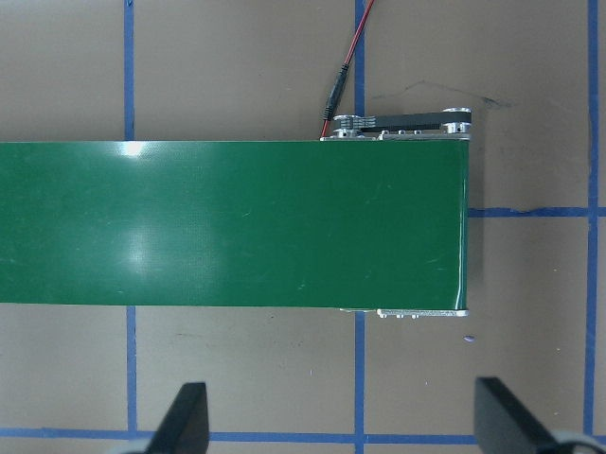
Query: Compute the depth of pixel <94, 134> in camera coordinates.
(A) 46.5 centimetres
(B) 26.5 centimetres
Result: (A) 46.5 centimetres
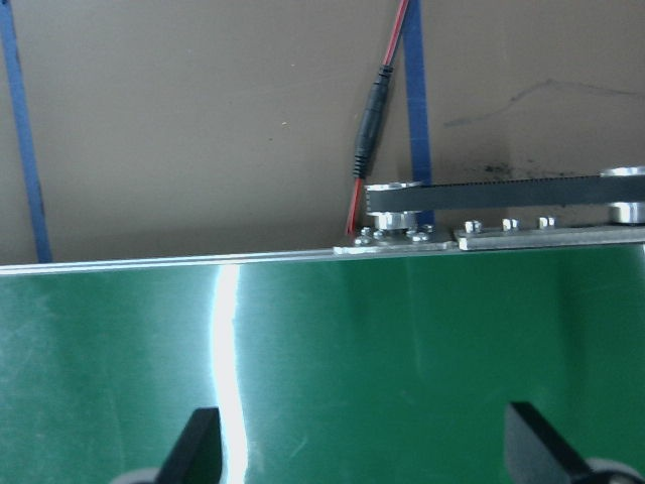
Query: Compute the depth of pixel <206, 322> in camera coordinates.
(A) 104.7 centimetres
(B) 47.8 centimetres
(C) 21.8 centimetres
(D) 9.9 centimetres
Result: (C) 21.8 centimetres
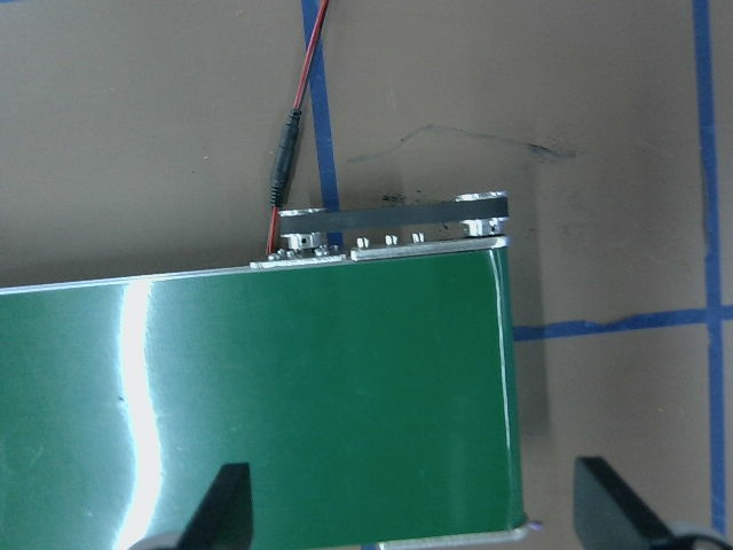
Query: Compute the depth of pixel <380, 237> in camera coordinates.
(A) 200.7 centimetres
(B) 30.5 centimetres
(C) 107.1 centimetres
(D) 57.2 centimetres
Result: (B) 30.5 centimetres
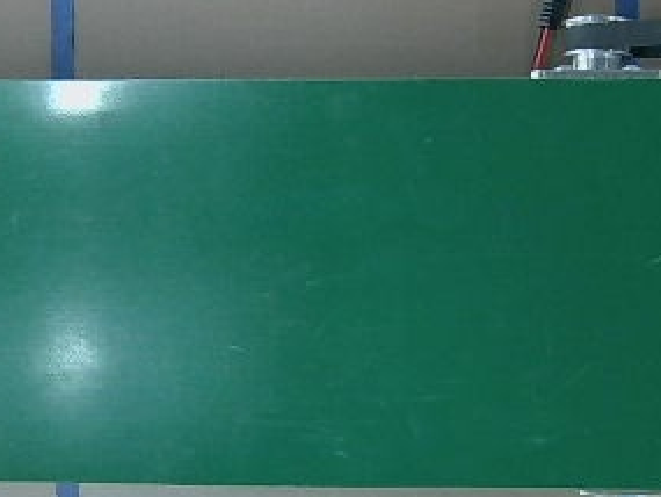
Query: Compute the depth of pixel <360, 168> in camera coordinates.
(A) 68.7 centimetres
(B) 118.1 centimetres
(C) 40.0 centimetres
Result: (C) 40.0 centimetres
